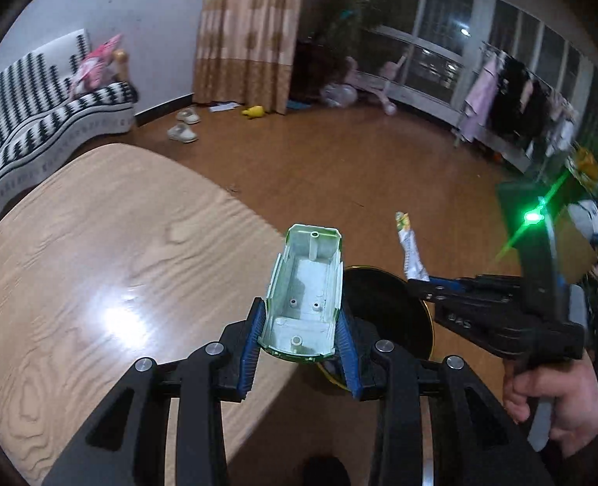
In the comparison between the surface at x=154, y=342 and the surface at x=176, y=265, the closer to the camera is the surface at x=154, y=342.
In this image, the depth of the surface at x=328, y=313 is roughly 113 mm.
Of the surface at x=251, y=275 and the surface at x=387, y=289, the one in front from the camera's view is the surface at x=251, y=275.
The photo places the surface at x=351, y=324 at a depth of 91 mm.
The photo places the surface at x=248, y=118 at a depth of 1521 mm.
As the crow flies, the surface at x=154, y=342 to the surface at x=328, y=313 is 125 mm.
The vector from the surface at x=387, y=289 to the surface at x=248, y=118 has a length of 1544 mm.
